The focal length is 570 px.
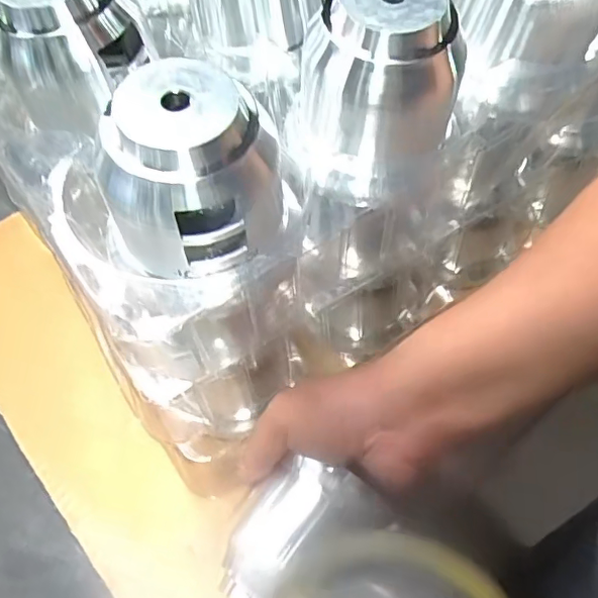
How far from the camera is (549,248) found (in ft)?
0.832

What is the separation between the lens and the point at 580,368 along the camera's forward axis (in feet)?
0.824

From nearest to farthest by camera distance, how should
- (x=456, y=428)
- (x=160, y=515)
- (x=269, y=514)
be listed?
(x=456, y=428), (x=269, y=514), (x=160, y=515)

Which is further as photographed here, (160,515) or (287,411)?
(160,515)

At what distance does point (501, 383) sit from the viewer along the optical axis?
0.252 m

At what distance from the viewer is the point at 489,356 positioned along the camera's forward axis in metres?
0.251

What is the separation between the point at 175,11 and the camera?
14.98 inches

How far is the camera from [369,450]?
10.48 inches

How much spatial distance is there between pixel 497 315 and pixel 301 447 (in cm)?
11.1

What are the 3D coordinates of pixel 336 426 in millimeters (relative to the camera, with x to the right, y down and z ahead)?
(18, 60, 268)

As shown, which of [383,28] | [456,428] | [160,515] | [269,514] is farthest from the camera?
[160,515]

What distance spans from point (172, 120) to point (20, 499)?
0.290 m

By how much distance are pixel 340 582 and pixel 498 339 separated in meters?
0.127

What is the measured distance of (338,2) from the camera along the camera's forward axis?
24.5cm

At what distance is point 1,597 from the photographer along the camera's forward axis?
33.6 centimetres

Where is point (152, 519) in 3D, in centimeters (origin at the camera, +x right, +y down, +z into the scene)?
(-9.1, 13.7, 35.3)

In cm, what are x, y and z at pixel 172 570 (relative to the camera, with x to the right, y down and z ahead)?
(-7.5, 16.1, 33.7)

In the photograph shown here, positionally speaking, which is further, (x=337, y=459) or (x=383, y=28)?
(x=337, y=459)

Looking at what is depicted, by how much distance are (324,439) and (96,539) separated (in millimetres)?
178

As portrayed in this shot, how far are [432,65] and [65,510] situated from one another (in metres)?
0.333

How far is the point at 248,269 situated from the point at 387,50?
0.106 m

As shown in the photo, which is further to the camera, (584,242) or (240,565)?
(240,565)

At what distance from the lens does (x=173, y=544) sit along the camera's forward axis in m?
0.345
